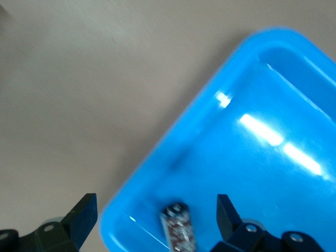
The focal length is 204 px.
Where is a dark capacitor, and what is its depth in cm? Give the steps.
Position in the image: (178, 227)
Opposite edges: (164, 232), (192, 225)
Size in the image = sqrt((192 - 164)^2 + (232 - 225)^2) = 29 px
Actual size ≈ 2.8 cm
Distance from the camera = focal length * actual size / size in the image = 204 * 2.8 / 29 = 19.7 cm
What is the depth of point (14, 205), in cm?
23.5
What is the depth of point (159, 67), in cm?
20.2
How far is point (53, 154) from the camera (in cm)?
22.3
